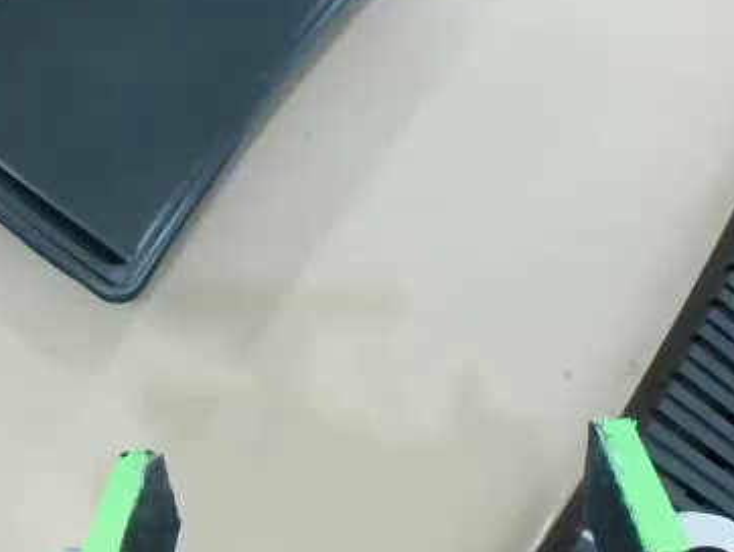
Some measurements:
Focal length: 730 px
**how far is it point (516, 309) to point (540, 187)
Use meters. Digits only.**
0.046

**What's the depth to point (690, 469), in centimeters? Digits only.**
24.0

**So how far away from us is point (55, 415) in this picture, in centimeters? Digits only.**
23.4

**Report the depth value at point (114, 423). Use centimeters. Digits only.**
23.6

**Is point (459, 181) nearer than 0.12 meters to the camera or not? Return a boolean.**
False

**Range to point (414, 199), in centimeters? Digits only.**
25.7

